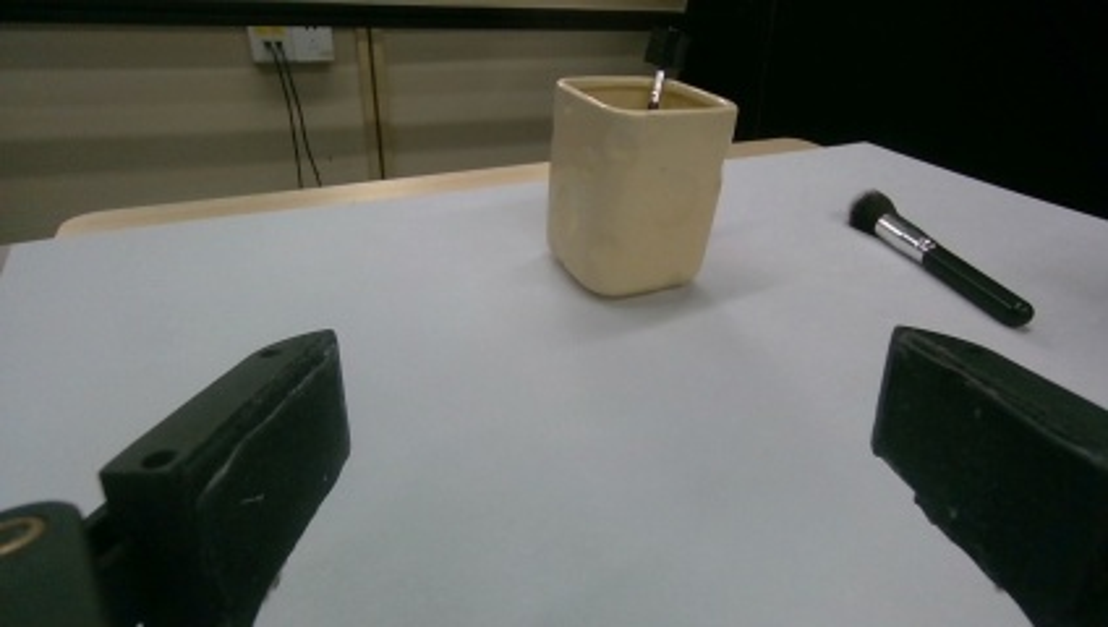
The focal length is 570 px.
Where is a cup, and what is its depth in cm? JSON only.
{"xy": [636, 158], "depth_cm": 28.1}
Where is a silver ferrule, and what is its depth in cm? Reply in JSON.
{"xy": [895, 228], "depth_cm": 42.1}
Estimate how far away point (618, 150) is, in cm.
27.9
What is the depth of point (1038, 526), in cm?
6.5
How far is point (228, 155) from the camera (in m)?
1.297
